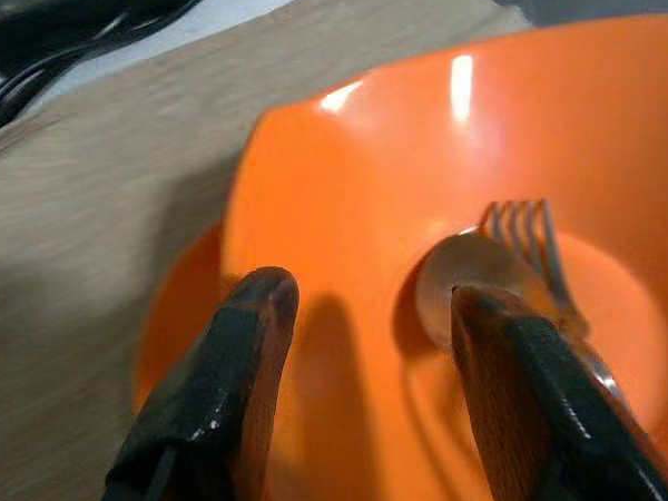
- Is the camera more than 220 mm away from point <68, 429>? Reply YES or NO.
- NO.
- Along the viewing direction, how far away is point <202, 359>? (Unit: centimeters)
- Maybe 6.7 cm.
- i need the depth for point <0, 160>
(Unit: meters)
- About 0.249 m from the camera.
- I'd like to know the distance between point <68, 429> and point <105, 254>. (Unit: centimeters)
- 7.9 cm
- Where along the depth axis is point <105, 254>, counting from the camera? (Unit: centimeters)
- I'd estimate 20.9 cm.
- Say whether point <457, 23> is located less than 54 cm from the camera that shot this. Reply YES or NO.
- YES.
